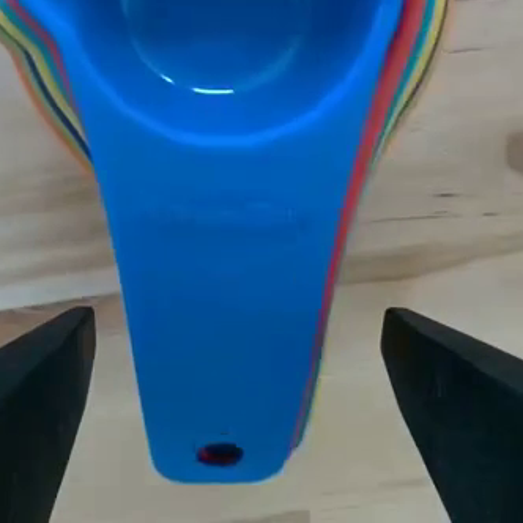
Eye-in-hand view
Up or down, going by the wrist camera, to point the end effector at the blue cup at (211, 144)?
up
